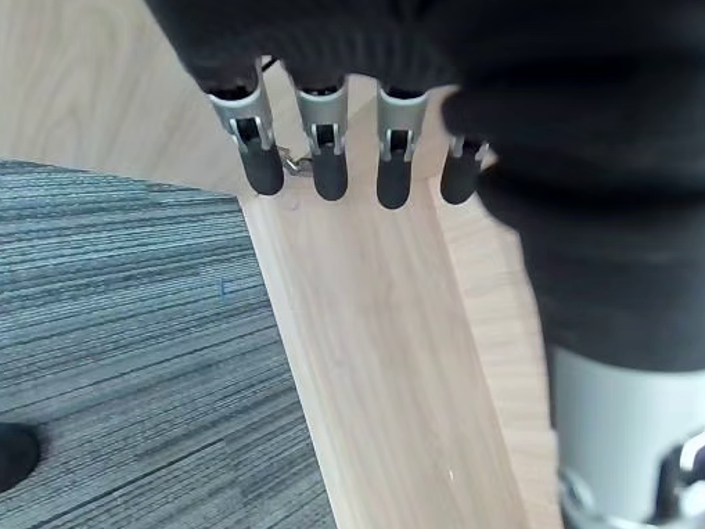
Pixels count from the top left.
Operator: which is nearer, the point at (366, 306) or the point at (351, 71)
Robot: the point at (351, 71)
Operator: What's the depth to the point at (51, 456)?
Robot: roughly 39.3 centimeters
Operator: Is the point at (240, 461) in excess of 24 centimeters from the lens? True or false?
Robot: true
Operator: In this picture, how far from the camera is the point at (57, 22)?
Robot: roughly 25.6 centimeters
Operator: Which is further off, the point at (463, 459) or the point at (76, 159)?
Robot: the point at (463, 459)
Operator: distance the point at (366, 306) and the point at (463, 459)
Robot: roughly 25.8 centimeters
